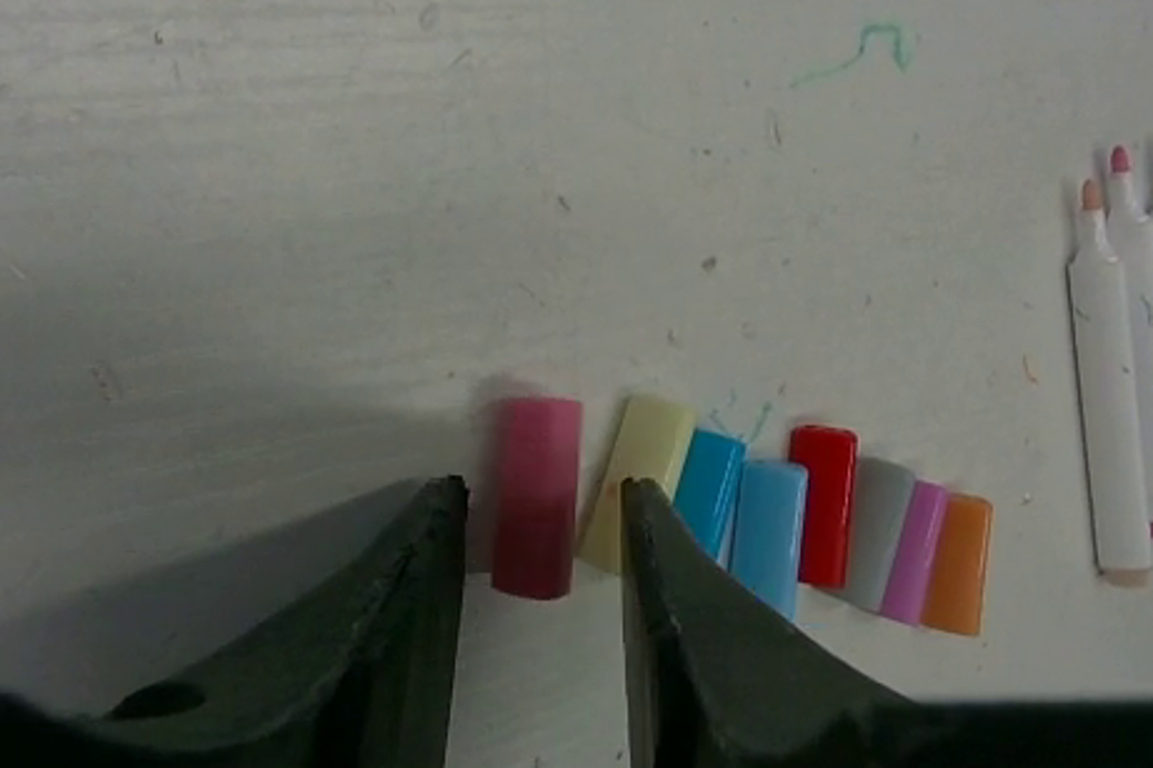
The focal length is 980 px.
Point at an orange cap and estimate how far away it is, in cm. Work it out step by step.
Location: (954, 609)
Edge pixels: (948, 632), (975, 499)
Span in pixels = √((975 - 948)² + (632 - 499)²) = 136 px
Real span ≈ 3.0 cm
Distance from the camera = focal length · real span / span in pixels = 980 · 3.0 / 136 = 21.6 cm
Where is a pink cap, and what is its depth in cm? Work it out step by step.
Location: (536, 474)
Edge pixels: (533, 596), (540, 398)
Span in pixels = √((540 - 533)² + (596 - 398)²) = 198 px
Real span ≈ 3.1 cm
Distance from the camera = focal length · real span / span in pixels = 980 · 3.1 / 198 = 15.3 cm
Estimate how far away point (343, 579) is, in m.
0.101
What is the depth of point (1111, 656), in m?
0.277
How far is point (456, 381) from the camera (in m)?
0.151
